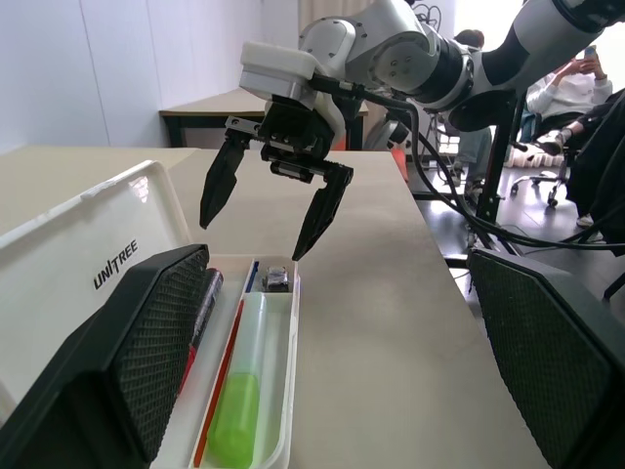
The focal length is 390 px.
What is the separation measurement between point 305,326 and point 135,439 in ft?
0.708

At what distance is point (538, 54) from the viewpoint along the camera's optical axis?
342 mm

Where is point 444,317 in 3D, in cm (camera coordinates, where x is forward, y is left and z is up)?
(29.2, -10.0, -6.2)

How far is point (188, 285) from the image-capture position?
8.8 centimetres

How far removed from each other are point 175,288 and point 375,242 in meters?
0.335

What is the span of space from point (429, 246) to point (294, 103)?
0.221 metres

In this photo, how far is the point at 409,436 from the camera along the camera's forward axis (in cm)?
19.8

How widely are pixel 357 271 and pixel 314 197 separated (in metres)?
0.097

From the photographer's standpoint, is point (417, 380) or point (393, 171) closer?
point (417, 380)

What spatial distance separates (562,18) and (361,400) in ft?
1.120

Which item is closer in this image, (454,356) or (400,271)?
(454,356)

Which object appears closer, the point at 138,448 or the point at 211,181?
the point at 138,448

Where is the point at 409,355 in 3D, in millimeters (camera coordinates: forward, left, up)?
(252, -64, -78)

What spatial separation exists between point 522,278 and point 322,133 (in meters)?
0.218

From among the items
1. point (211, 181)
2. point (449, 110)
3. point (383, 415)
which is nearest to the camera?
point (383, 415)

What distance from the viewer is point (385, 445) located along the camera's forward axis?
7.63 inches

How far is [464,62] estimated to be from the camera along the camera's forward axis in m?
0.352

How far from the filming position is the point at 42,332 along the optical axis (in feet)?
0.554

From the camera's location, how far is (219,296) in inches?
12.01

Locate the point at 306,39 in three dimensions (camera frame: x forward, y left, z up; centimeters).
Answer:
(28.7, 0.5, 14.7)

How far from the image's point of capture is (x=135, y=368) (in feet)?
0.204

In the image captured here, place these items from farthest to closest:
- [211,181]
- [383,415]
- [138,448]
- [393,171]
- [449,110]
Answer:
[393,171] > [449,110] > [211,181] > [383,415] > [138,448]

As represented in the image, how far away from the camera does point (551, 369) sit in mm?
68
